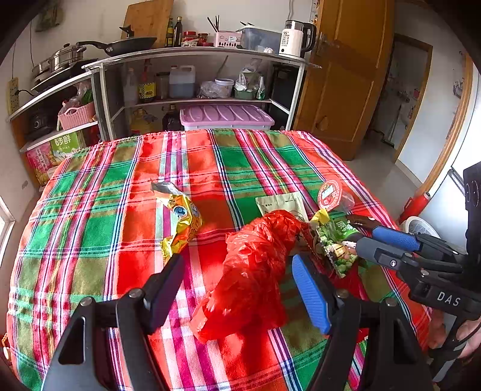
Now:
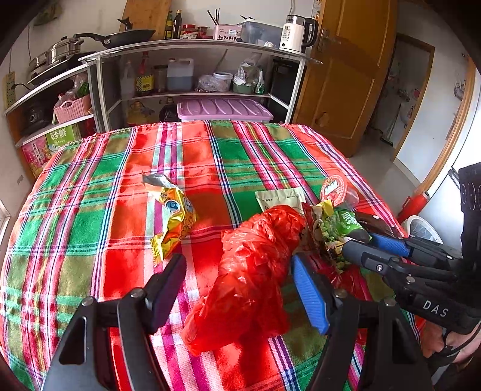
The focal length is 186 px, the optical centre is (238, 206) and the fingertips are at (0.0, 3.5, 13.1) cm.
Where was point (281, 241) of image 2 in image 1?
[279, 242]
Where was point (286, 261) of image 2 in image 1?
[283, 260]
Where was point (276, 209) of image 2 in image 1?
[274, 214]
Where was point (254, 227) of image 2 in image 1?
[255, 229]
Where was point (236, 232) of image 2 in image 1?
[238, 234]
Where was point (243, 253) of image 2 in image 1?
[246, 252]
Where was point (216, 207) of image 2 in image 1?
[220, 212]
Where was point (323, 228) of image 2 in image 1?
[320, 233]
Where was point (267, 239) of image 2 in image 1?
[266, 240]
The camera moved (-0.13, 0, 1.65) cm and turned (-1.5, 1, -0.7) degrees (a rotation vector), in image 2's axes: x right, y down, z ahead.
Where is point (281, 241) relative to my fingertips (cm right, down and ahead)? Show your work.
Match in image 1: (279, 242)
Lens distortion: small
Corrected for the turn = (279, 242) rotated by (1.5, -1, 0.7) degrees = (275, 237)
Parallax in x = 275 − 281 = -6 px, too small to triangulate
Estimated depth ≈ 11.6 cm
Right of the camera = (x − centre x) × depth ÷ focal length = (281 − 238) × 11.6 ÷ 186 = 2.7 cm
Down from the camera = (y − centre y) × depth ÷ focal length = (241 − 206) × 11.6 ÷ 186 = 2.2 cm
From the fingertips = (right, down, depth) − fingertips = (2.7, 2.2, 11.6) − (0.0, 3.5, 13.1) = (2.7, -1.3, -1.5) cm
Between the fingers? maybe
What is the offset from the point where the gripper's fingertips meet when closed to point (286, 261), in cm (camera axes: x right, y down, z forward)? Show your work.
Match in image 1: (283, 260)
Lens distortion: small
Corrected for the turn = (283, 260) rotated by (1.5, -1, 0.7) degrees = (279, 255)
Parallax in x = 279 − 286 = -7 px, too small to triangulate
Estimated depth ≈ 11.3 cm
Right of the camera ≈ 3.1 cm
Down from the camera ≈ 3.5 cm
From the fingertips = (right, down, depth) − fingertips = (3.1, 3.5, 11.3) − (0.0, 3.5, 13.1) = (3.1, 0.0, -1.8) cm
Between the fingers? maybe
